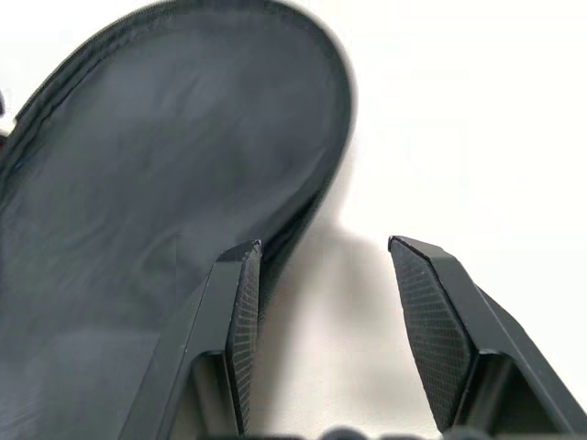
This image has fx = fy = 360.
**distance from camera to pixel (260, 145)? Round it. Tell me briefly.**
The camera sees pixel (260, 145) at a depth of 15 centimeters.

**Depth-wise, pixel (512, 325) or pixel (79, 295): which comes first? Tell me briefly.**
Between pixel (79, 295) and pixel (512, 325), the nearer to the camera turns out to be pixel (512, 325).

**Compute the depth of pixel (298, 387) in camera coordinates. Round it. Tell me briefly.**
From the viewpoint of this photo, pixel (298, 387) is 13 centimeters away.

**Pixel (194, 221) is it farther from camera than pixel (188, 128)?**
nope

**depth from camera for pixel (426, 338)
Round it. Tell me briefly.**
The distance from the camera to pixel (426, 338) is 8 centimeters.

**Please compute the straight-line distance between pixel (298, 387) and pixel (194, 221). Round it. Tell me briefly.**
Pixel (298, 387) and pixel (194, 221) sit about 7 centimeters from each other.

**Say how far pixel (188, 128) is from pixel (426, 338). Round it. Tell me briefly.**
Taking depth into account, pixel (188, 128) and pixel (426, 338) are 14 centimeters apart.

